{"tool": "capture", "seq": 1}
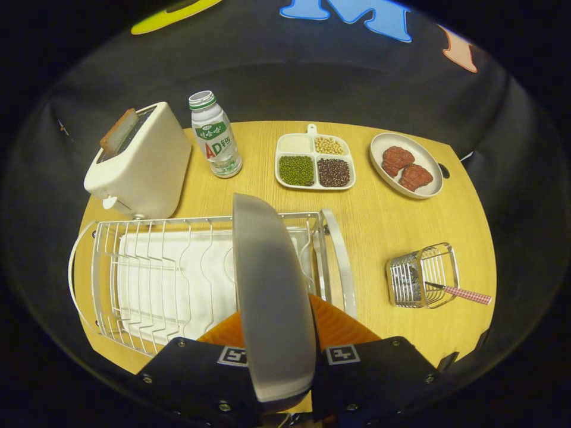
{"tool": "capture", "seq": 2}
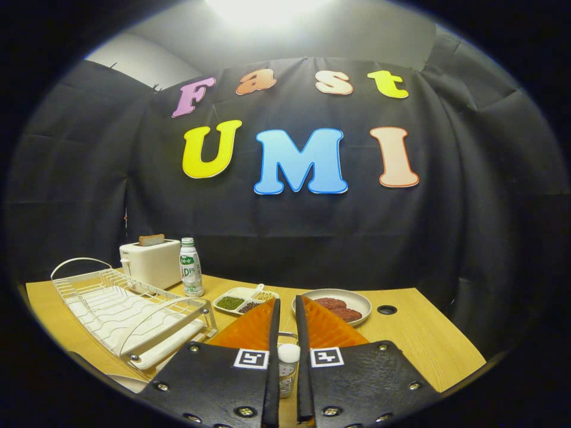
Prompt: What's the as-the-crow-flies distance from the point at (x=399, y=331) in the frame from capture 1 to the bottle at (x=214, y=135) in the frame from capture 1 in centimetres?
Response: 47.5

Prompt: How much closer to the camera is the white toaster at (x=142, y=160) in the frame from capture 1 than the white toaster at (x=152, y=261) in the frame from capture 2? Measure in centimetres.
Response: 23.1

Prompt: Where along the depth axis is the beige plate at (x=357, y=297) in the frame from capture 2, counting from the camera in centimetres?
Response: 46.1

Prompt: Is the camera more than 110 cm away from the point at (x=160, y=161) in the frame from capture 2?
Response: No

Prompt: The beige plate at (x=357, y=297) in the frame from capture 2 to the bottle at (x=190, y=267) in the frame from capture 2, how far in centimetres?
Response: 47.0

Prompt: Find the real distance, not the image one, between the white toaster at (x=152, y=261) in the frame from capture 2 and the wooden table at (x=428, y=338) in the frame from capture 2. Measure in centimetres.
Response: 71.7

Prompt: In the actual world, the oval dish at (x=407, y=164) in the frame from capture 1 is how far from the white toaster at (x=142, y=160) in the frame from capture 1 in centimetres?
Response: 51.8

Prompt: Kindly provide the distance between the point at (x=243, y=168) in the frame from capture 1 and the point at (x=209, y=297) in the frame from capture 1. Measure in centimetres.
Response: 28.4

